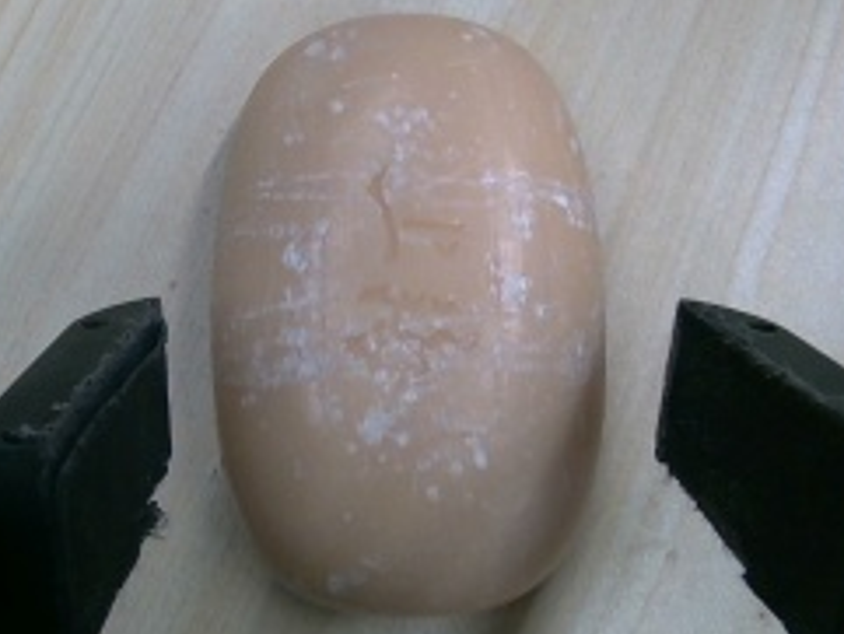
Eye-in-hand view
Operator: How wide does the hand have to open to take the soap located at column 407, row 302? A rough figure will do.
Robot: 2 inches
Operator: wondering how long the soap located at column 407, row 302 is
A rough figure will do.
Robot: 3 inches
